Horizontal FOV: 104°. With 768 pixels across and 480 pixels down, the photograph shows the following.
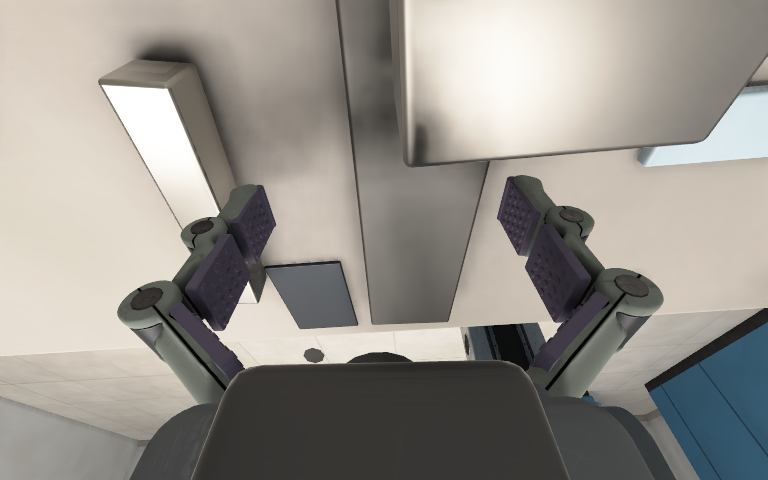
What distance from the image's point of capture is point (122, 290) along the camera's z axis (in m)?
0.227

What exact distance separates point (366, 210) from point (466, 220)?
52mm

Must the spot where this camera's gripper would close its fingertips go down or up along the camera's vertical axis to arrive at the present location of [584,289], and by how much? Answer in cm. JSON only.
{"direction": "down", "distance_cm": 3.3}

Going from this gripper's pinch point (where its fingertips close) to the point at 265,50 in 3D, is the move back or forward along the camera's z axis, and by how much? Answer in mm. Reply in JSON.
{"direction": "back", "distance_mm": 22}

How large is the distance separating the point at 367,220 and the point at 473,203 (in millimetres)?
53

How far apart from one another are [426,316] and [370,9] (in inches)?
7.35

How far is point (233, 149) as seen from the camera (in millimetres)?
146

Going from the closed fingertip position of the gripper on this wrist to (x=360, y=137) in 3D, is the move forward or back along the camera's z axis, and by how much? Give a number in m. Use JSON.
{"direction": "back", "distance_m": 0.019}

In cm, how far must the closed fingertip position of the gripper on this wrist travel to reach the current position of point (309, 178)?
4.7

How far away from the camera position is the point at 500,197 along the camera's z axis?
0.565 feet

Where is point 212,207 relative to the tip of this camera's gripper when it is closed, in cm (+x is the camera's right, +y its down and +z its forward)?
(-8.1, 0.3, 0.2)

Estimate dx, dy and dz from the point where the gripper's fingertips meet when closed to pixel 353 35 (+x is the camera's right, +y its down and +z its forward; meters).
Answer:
(-0.010, -0.047, -0.043)

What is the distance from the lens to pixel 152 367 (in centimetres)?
260.1

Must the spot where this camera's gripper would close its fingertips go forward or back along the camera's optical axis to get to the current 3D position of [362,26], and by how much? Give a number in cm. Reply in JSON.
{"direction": "back", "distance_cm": 4.5}

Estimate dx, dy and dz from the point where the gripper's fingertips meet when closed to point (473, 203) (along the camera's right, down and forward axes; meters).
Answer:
(0.043, 0.000, 0.008)

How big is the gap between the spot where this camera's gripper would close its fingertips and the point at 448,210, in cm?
3.3

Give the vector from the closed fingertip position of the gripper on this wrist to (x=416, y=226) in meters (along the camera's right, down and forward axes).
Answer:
(0.016, 0.011, 0.018)

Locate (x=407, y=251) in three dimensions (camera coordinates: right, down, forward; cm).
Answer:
(1.3, 0.7, 17.0)

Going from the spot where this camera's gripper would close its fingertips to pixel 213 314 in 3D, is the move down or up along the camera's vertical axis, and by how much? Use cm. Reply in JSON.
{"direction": "down", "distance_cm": 4.2}

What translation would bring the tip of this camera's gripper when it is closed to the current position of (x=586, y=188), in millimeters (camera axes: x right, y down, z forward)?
(114, -11, 30)
